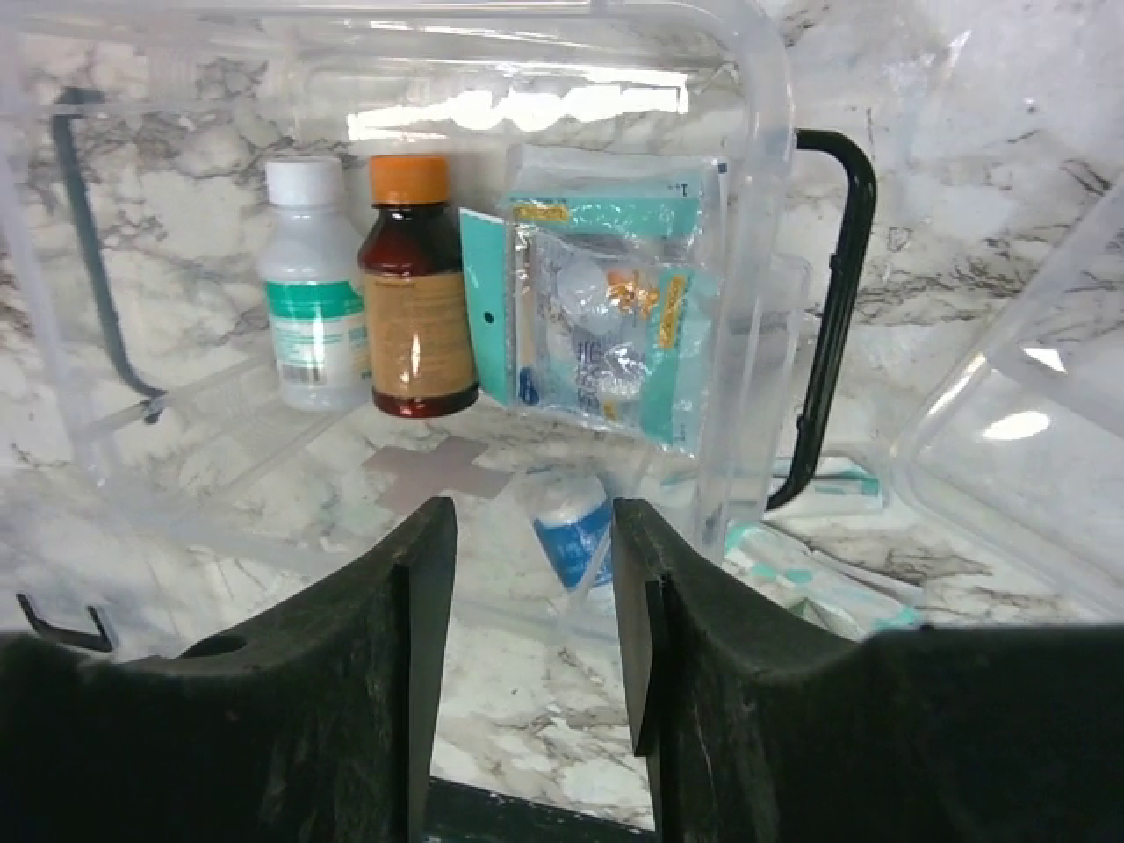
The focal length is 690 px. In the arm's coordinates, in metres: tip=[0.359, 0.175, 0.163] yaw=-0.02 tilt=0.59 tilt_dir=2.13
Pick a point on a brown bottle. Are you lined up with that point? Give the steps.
Brown bottle: pixel (424, 369)
Where the gripper would land: (642, 368)
Error right in the image ≈ -0.087 m
Error up in the image ≈ -0.010 m
Image right, in the arm's axes = (cos(yaw), sin(yaw)) = (cos(-0.02), sin(-0.02)) = (1.000, -0.020)
Image up, in the arm's axes = (-sin(yaw), cos(yaw)) = (0.020, 1.000)
Move = error right × image right + error up × image up = -0.087 × (1.000, -0.020) + (-0.010) × (0.020, 1.000) = (-0.087, -0.008) m
New position = tip + move = (0.359, 0.175) + (-0.087, -0.008) = (0.272, 0.167) m
Length of the move = √((-0.087)² + (-0.008)²) = 0.087 m
Lined up (within 0.02 m)? 0.087 ≥ 0.02, so no
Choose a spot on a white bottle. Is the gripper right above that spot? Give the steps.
White bottle: pixel (306, 267)
Where the gripper would land: (642, 368)
Error right in the image ≈ -0.134 m
Error up in the image ≈ 0.027 m
Image right, in the arm's axes = (cos(yaw), sin(yaw)) = (cos(-0.02), sin(-0.02)) = (1.000, -0.020)
Image up, in the arm's axes = (-sin(yaw), cos(yaw)) = (0.020, 1.000)
Move = error right × image right + error up × image up = -0.134 × (1.000, -0.020) + 0.027 × (0.020, 1.000) = (-0.133, 0.030) m
New position = tip + move = (0.359, 0.175) + (-0.133, 0.030) = (0.226, 0.205) m
Length of the move = √((-0.133)² + 0.030²) = 0.136 m
Lined up (within 0.02 m)? 0.136 ≥ 0.02, so no
